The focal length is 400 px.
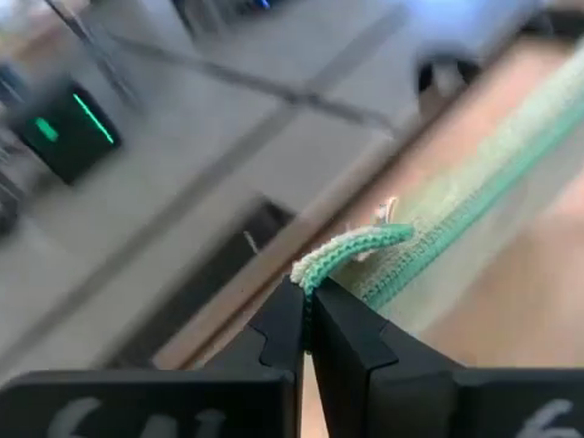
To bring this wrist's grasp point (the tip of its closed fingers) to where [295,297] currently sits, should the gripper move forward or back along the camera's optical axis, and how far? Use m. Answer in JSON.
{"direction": "back", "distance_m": 0.021}

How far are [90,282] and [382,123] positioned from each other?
166.9 centimetres

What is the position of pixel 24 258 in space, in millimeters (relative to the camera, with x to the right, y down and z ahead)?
(-1588, 235, 2221)

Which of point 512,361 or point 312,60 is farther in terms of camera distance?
point 312,60

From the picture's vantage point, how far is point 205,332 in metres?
0.443

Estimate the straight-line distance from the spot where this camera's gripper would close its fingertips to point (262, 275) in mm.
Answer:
363

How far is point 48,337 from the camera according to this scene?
1.782m

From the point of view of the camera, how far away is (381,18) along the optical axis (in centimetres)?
268.4

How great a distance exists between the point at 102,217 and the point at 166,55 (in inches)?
75.52

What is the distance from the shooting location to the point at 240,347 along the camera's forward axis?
0.065 m

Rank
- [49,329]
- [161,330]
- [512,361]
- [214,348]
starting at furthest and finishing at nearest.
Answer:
[49,329] → [161,330] → [214,348] → [512,361]

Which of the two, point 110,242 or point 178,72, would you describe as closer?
point 110,242

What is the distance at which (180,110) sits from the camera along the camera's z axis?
275.0 centimetres

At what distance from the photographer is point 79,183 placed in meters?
2.554

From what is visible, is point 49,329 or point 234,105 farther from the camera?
point 234,105

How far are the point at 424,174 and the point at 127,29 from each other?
4.384 m

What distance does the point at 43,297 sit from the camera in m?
1.966

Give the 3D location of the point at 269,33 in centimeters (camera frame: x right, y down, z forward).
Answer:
(-18.5, -146.7, 311.5)

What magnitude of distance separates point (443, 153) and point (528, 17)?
0.966ft

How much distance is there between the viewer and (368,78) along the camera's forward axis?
7.474ft

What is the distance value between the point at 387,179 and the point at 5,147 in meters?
2.817

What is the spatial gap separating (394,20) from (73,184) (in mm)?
2386

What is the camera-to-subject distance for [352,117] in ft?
6.895

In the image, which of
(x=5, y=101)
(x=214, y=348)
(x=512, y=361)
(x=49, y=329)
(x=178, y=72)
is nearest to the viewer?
(x=512, y=361)

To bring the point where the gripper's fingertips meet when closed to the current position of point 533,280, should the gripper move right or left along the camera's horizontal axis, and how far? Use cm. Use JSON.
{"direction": "right", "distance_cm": 22.9}

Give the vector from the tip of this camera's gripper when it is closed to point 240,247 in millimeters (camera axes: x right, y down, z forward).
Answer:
(-120, 44, 766)

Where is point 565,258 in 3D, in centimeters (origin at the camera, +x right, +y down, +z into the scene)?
(26.4, 3.8, 39.7)
